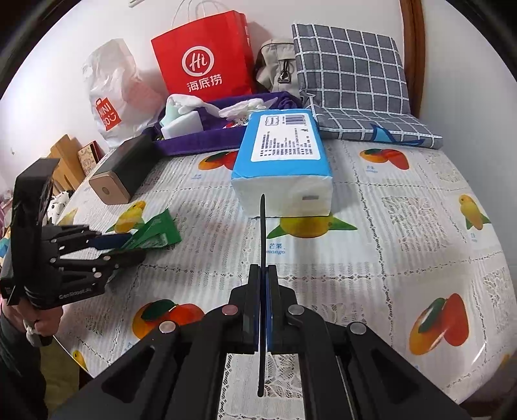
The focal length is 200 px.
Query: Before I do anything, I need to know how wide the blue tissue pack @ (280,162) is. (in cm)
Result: 8.5 cm or so.
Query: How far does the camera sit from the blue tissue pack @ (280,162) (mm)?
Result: Roughly 170 mm.
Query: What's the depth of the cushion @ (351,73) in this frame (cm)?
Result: The depth is 30.6 cm.
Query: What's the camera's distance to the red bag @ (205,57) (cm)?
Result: 34.5 cm or so.
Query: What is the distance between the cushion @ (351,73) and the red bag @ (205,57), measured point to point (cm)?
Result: My estimate is 33.5 cm.
